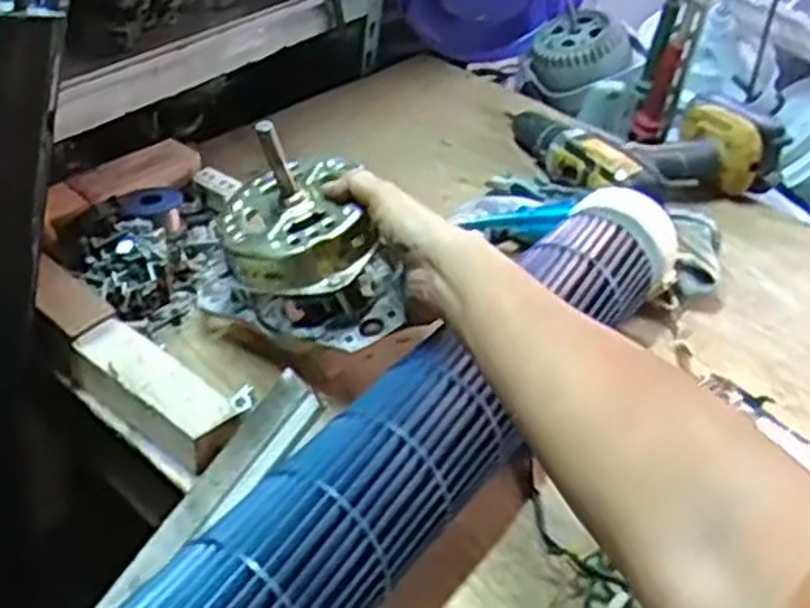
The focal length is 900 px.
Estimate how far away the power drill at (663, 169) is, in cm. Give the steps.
Opposite edges: (514, 140), (786, 140)
Real size ≈ 26.9 cm
Size in pixels = 786 − 514 = 272 px
Distance = focal length × real size / size in pixels = 900 × 26.9 / 272 = 89.0 cm
